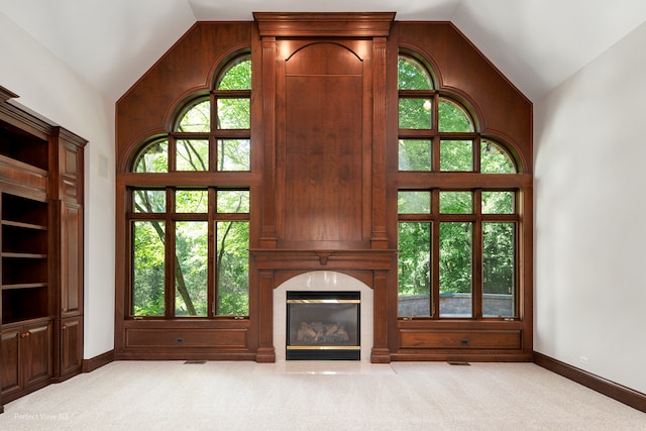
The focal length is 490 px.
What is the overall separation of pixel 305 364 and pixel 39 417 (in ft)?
9.71

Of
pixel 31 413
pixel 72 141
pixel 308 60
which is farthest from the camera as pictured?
pixel 308 60

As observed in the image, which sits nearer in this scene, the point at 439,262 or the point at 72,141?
the point at 72,141

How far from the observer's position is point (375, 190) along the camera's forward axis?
6.49 meters

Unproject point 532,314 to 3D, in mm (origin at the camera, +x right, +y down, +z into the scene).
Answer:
(2807, 1326, 6574)

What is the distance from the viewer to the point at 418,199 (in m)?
6.74

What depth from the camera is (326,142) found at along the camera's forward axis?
259 inches

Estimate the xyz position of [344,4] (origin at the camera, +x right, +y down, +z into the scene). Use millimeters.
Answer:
(279, -2708, 6297)

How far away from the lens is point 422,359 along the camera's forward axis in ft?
21.2

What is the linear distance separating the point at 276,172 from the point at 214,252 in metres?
1.39

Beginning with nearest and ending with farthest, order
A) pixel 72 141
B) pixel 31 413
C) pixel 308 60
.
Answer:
1. pixel 31 413
2. pixel 72 141
3. pixel 308 60

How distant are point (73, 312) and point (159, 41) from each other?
11.6 feet

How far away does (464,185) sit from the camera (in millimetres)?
6668

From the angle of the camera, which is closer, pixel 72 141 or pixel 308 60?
pixel 72 141

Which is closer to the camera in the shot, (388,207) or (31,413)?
(31,413)

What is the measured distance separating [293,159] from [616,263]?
12.9 ft

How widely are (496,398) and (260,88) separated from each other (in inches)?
185

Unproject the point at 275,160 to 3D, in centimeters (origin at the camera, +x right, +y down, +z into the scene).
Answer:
(-64, -72, 652)

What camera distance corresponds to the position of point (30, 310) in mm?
5344

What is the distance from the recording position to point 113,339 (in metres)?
6.47

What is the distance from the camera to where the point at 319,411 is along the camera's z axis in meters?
4.39

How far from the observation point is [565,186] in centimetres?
587

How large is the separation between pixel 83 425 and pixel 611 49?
6.09 meters
